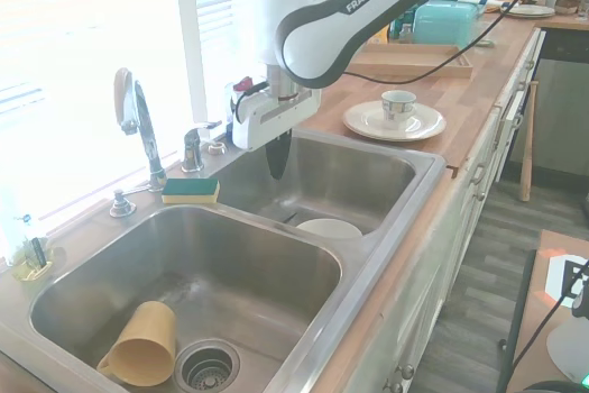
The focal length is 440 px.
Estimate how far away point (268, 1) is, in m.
0.599
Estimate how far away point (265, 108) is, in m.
0.672
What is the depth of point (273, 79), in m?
0.659
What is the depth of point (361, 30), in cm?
50.1
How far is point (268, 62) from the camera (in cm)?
64.8
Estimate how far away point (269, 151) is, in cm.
76.9
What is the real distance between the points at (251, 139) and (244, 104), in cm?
5.4
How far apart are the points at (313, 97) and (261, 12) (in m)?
0.196
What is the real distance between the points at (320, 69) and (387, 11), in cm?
9.6
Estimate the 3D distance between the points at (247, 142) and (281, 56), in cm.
15.8
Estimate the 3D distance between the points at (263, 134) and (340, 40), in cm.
21.8
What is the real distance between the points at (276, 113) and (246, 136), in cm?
7.3
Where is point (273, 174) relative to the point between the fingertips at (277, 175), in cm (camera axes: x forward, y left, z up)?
-0.6, 0.8, 0.2
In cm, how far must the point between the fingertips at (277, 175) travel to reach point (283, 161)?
3.7
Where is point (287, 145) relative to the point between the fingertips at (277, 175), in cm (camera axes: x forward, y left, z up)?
-3.5, -1.7, 5.1
